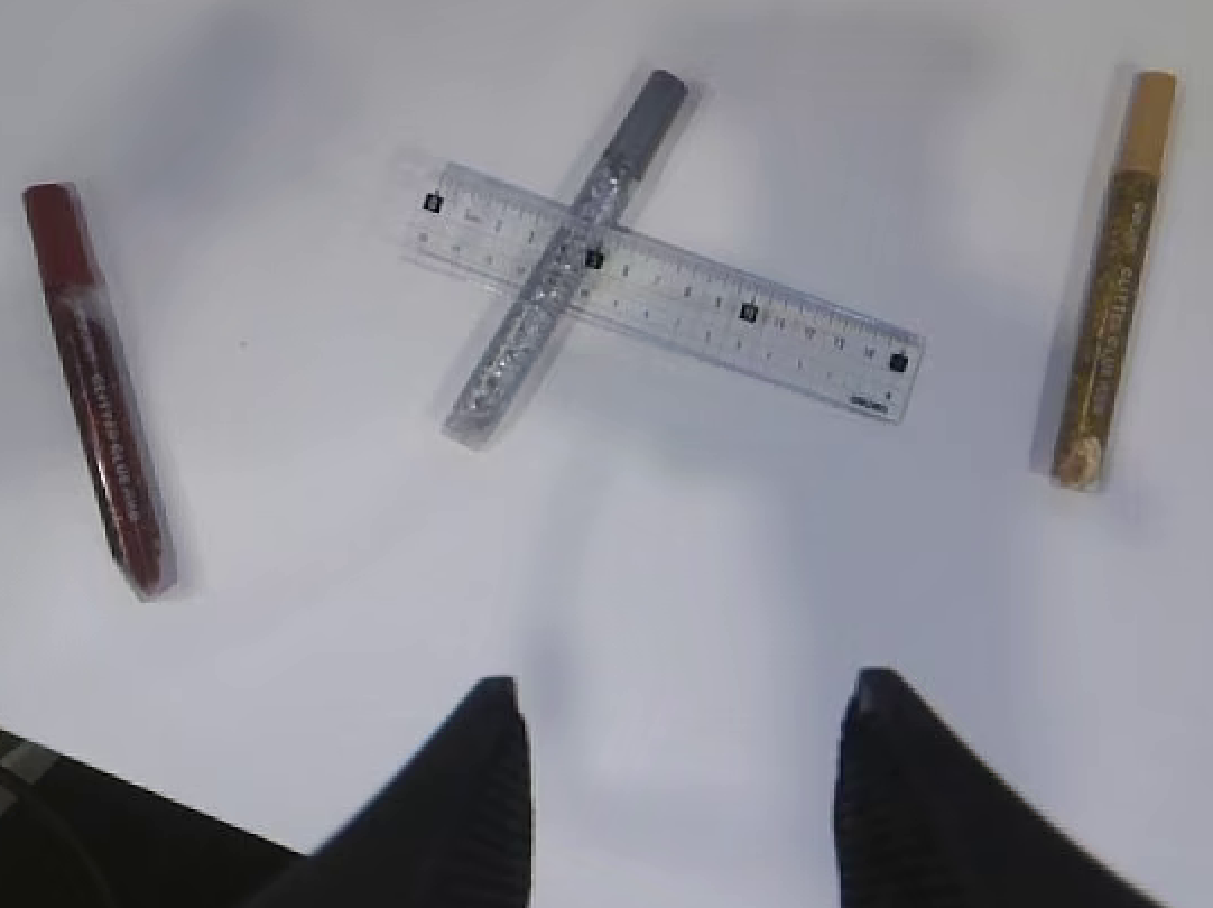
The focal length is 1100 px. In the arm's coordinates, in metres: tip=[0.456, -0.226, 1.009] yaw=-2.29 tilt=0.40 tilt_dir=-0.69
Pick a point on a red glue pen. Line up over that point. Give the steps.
Red glue pen: at (99, 382)
Going straight down, the gripper lands at: (672, 533)
Offset right in the image ≈ -0.173 m
Offset up in the image ≈ 0.047 m
Image right, in the arm's axes = (cos(yaw), sin(yaw)) = (cos(-2.29), sin(-2.29)) = (-0.659, -0.752)
Image up, in the arm's axes = (-sin(yaw), cos(yaw)) = (0.752, -0.659)
Move = offset right * image right + offset up * image up = -0.173 * (-0.659, -0.752) + 0.047 * (0.752, -0.659) = (0.149, 0.099) m
Goal = tip + move = (0.456, -0.226) + (0.149, 0.099) = (0.605, -0.127) m
Distance to move = sqrt(0.149^2 + 0.099^2) = 0.179 m
Lined up before moving (within 0.02 m)? 0.179 >= 0.02, so no
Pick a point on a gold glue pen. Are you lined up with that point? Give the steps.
Gold glue pen: at (1115, 272)
Going straight down, the gripper lands at: (672, 533)
Offset right in the image ≈ 0.136 m
Offset up in the image ≈ 0.080 m
Image right, in the arm's axes = (cos(yaw), sin(yaw)) = (cos(-2.29), sin(-2.29)) = (-0.659, -0.752)
Image up, in the arm's axes = (-sin(yaw), cos(yaw)) = (0.752, -0.659)
Move = offset right * image right + offset up * image up = 0.136 * (-0.659, -0.752) + 0.080 * (0.752, -0.659) = (-0.029, -0.155) m
Goal = tip + move = (0.456, -0.226) + (-0.029, -0.155) = (0.427, -0.381) m
Distance to move = sqrt((-0.029)^2 + (-0.155)^2) = 0.158 m
Lined up (within 0.02 m)? 0.158 >= 0.02, so no
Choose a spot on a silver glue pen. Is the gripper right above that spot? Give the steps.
Silver glue pen: at (566, 256)
Going straight down, the gripper lands at: (672, 533)
Offset right in the image ≈ -0.033 m
Offset up in the image ≈ 0.087 m
Image right, in the arm's axes = (cos(yaw), sin(yaw)) = (cos(-2.29), sin(-2.29)) = (-0.659, -0.752)
Image up, in the arm's axes = (-sin(yaw), cos(yaw)) = (0.752, -0.659)
Move = offset right * image right + offset up * image up = -0.033 * (-0.659, -0.752) + 0.087 * (0.752, -0.659) = (0.087, -0.033) m
Goal = tip + move = (0.456, -0.226) + (0.087, -0.033) = (0.543, -0.259) m
Distance to move = sqrt(0.087^2 + (-0.033)^2) = 0.093 m
Lined up (within 0.02 m)? 0.093 >= 0.02, so no
